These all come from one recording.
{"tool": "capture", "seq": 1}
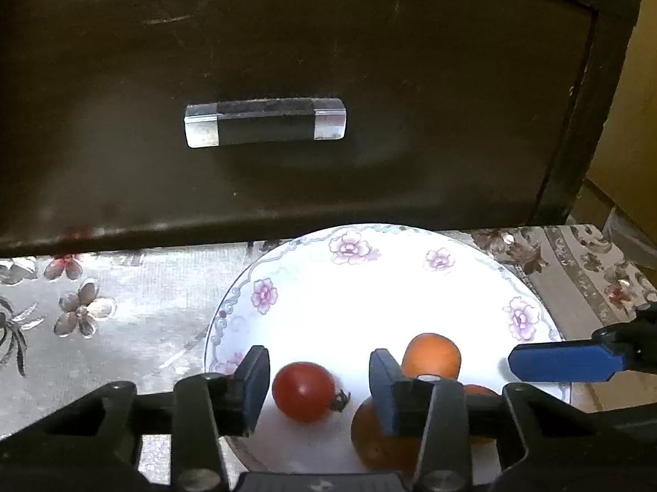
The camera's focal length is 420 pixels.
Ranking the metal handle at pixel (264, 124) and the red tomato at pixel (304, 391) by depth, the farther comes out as the metal handle.
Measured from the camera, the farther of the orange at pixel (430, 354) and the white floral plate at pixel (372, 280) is the white floral plate.
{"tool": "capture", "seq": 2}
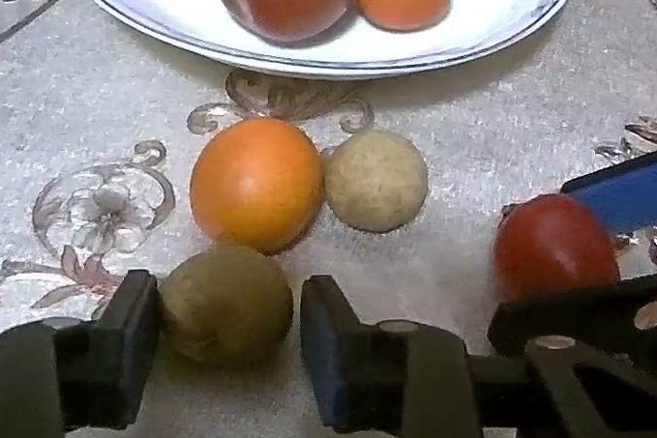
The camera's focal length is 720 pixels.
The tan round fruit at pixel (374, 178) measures 26 millimetres across.
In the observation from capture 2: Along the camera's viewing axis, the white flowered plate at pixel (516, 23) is 194 millimetres out.
